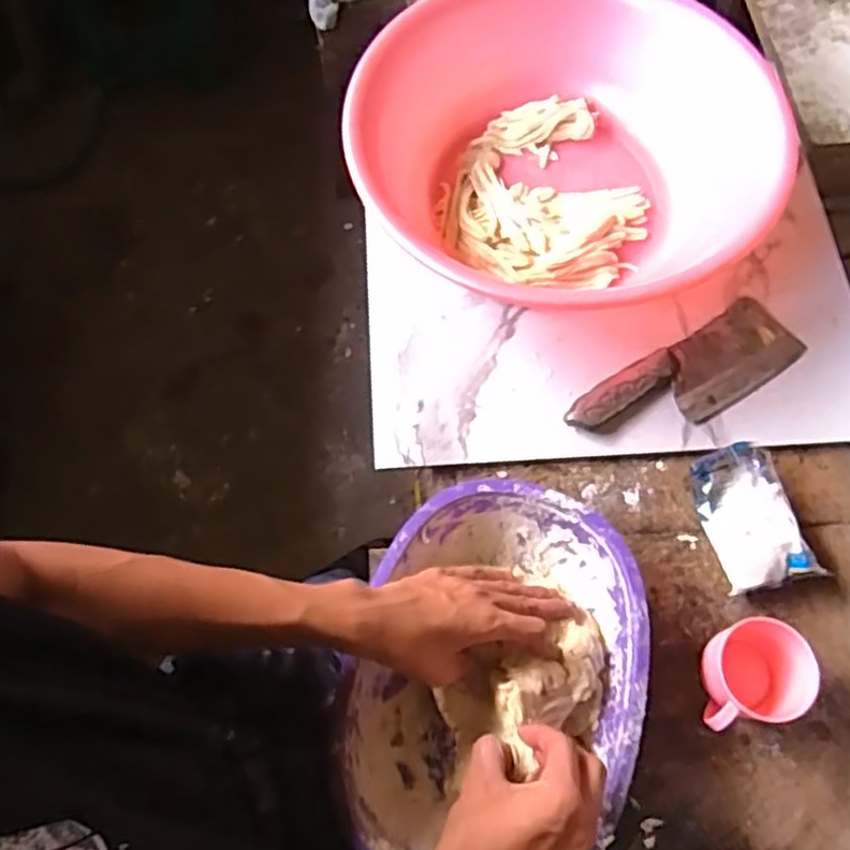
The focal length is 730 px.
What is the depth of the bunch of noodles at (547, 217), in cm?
77.9
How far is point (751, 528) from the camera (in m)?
0.636
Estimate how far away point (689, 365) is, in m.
0.695
